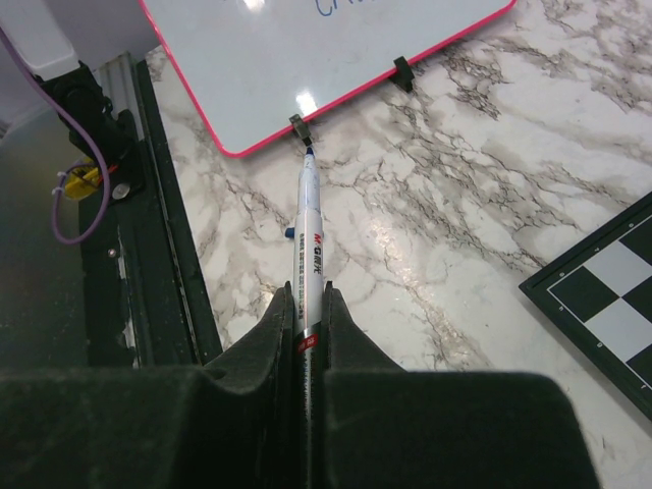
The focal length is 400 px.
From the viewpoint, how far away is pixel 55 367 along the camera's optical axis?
46.4cm

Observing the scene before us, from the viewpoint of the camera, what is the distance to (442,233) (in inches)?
15.59

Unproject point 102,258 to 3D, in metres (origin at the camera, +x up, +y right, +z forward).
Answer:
(-0.015, -0.300, 0.526)

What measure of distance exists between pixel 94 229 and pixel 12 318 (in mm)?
153

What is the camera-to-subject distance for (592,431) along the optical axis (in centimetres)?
28.7

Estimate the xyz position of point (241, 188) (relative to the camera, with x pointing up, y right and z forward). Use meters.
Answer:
(0.074, -0.111, 0.510)

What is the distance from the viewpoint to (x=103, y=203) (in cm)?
53.8

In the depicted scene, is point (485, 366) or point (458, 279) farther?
point (458, 279)

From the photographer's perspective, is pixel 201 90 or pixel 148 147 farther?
pixel 148 147

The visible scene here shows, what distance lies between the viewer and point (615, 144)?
38.4cm

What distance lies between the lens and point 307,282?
0.131m

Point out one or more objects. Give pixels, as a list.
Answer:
- white marker pen (306,219)

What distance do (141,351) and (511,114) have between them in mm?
486

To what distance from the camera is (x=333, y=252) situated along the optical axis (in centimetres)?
42.4

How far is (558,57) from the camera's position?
45.4cm

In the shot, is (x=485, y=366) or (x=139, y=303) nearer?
(x=485, y=366)

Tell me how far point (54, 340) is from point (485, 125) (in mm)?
568

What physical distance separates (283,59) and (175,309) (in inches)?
12.30
